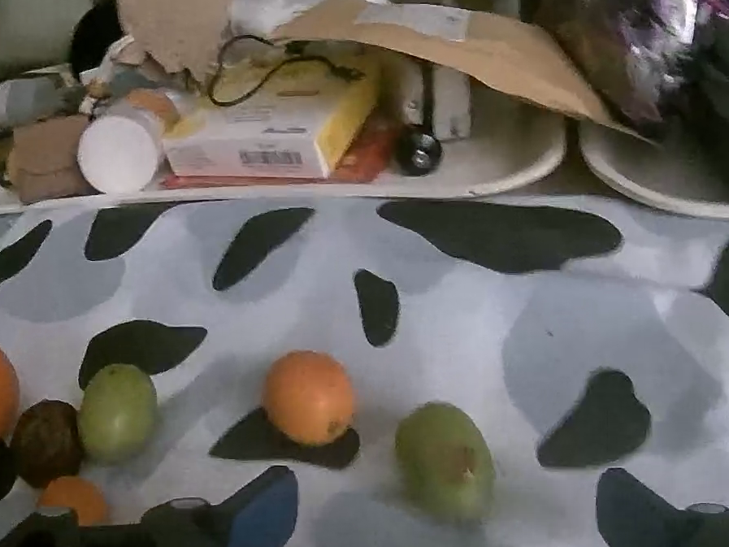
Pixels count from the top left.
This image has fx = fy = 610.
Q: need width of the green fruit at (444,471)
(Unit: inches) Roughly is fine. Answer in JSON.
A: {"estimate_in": 1}
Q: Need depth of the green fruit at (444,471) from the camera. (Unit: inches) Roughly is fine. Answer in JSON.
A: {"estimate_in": 7}
